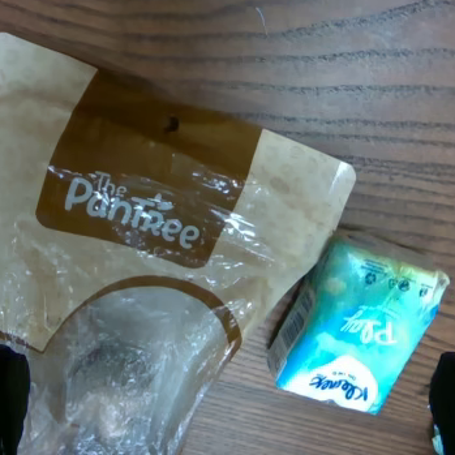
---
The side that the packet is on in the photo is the right.
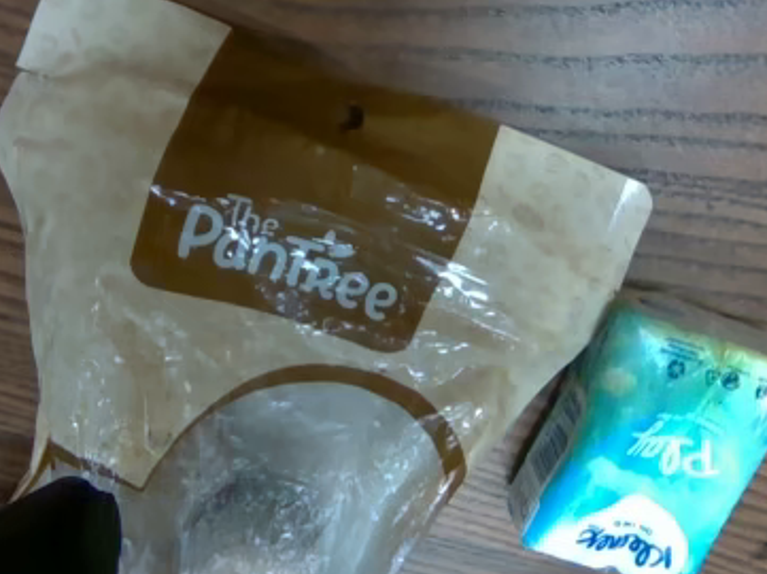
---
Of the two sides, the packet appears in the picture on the right.
